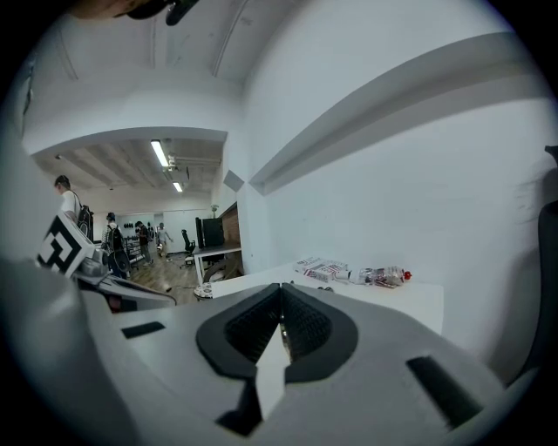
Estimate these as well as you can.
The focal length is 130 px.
Looking through the camera, the point at (289,97) is about 63 cm away.
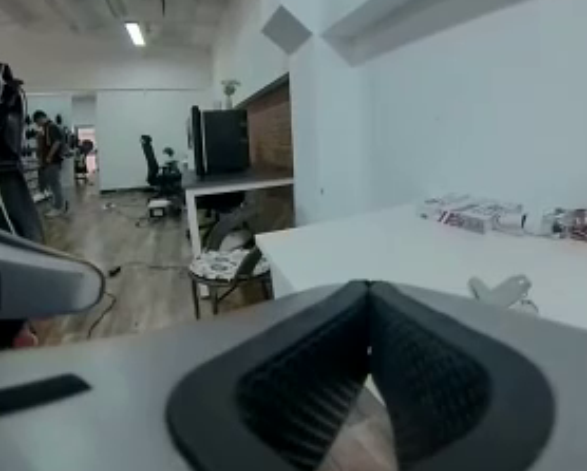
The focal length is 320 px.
Looking through the camera, the point at (224,199) is about 333 cm away.
